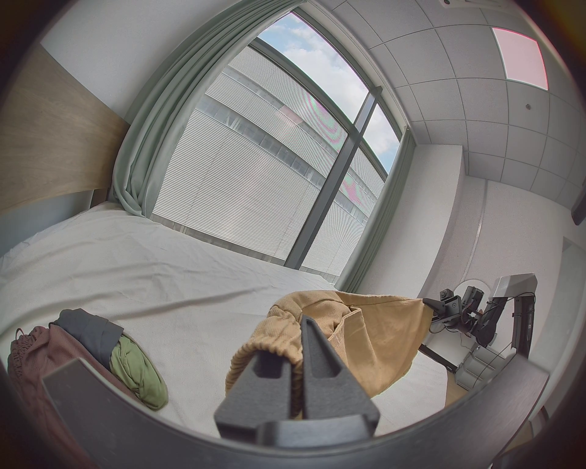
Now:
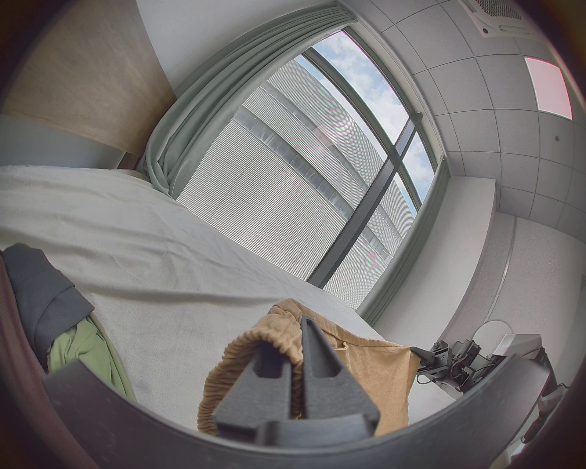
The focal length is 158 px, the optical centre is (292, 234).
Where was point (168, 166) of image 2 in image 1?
[136, 190]
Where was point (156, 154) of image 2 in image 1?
[123, 183]
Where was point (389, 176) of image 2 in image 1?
[351, 151]
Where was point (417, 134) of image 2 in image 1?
[378, 106]
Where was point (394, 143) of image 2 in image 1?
[353, 121]
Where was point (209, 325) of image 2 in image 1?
[194, 320]
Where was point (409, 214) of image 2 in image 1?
[376, 186]
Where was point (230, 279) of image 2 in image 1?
[207, 282]
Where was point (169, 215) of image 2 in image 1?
[148, 238]
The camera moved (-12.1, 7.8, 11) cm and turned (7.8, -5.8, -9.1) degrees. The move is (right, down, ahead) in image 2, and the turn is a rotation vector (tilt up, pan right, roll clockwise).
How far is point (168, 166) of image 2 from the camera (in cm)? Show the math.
Match in image 1: (136, 190)
Lens distortion: too large to triangulate
Depth ≈ 69.2 cm
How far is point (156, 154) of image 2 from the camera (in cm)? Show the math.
Match in image 1: (123, 183)
Lens distortion: too large to triangulate
Depth ≈ 59.8 cm
